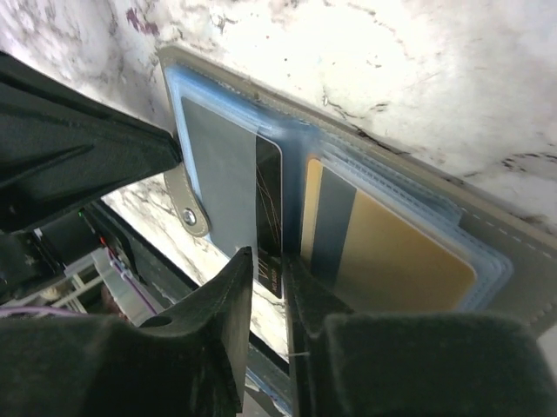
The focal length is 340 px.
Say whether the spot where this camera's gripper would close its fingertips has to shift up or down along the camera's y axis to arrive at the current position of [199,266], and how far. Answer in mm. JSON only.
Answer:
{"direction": "down", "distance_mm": 24}

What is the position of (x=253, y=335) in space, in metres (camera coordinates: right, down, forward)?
(-0.022, 0.101, 0.275)

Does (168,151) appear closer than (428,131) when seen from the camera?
No

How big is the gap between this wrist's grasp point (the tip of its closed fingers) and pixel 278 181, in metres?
0.042

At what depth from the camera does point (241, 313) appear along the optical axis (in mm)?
99

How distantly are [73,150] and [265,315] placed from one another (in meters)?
0.147

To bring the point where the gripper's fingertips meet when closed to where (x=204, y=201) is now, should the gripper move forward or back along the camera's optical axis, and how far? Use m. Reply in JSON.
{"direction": "forward", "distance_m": 0.021}

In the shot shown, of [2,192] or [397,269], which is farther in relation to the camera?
[2,192]

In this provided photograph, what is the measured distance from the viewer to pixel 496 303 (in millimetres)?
88

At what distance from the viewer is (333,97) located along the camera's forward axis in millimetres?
98

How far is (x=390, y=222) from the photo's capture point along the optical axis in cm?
9.7

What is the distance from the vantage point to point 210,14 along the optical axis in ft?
0.378

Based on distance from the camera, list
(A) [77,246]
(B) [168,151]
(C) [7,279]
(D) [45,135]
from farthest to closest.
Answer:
(A) [77,246]
(C) [7,279]
(B) [168,151]
(D) [45,135]

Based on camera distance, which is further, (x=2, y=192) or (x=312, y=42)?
(x=2, y=192)

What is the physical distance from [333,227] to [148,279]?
38.1cm

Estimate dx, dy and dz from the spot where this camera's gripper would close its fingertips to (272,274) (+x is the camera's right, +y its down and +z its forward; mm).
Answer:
(2, 10, 9)

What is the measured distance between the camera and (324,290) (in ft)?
0.312

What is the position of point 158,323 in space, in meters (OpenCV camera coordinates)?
(-0.026, 0.024, 0.071)

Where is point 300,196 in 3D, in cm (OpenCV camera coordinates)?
(0.7, -0.5, 12.1)

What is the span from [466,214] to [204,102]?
95 mm

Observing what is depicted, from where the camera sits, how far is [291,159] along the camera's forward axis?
0.368 feet

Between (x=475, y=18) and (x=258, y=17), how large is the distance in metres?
0.062

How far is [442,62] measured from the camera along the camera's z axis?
7.3cm

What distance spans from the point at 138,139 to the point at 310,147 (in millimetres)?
86

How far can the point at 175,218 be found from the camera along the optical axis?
9.88 inches

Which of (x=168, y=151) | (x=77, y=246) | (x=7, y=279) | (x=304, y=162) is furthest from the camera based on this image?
(x=77, y=246)

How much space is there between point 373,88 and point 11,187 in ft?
0.511
